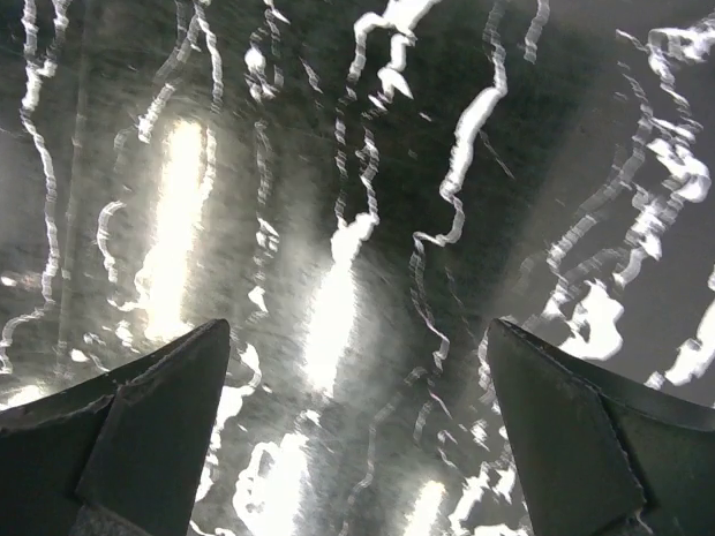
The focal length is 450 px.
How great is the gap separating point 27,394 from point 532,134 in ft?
0.937

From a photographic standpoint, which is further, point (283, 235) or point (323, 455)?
point (323, 455)

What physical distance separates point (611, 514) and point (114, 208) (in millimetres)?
214

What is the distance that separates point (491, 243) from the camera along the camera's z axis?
20.5 centimetres

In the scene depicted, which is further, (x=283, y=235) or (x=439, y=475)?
(x=439, y=475)

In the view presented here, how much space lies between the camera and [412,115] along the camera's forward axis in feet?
0.620

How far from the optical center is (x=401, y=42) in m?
0.180

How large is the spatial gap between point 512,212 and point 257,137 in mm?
116

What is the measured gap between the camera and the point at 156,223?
208 mm

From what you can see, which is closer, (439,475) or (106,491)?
(106,491)

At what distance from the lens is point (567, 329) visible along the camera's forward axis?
217 millimetres

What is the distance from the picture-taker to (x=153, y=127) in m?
0.195

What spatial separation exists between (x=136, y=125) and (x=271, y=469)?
19.0cm

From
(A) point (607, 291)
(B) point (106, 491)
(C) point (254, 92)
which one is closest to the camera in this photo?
(B) point (106, 491)

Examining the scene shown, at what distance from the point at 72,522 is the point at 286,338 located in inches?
6.10

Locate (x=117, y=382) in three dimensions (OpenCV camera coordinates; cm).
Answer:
(-5.0, 2.4, 9.4)

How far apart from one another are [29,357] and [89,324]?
4.2 centimetres

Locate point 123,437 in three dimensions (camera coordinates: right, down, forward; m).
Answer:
(-0.044, 0.032, 0.084)

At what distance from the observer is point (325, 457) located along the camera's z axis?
0.247 metres

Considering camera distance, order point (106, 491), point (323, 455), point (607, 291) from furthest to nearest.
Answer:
point (323, 455), point (607, 291), point (106, 491)

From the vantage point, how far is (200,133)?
0.195m

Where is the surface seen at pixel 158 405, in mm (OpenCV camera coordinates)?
(-44, 30, 99)

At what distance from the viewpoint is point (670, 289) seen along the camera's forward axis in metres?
0.209
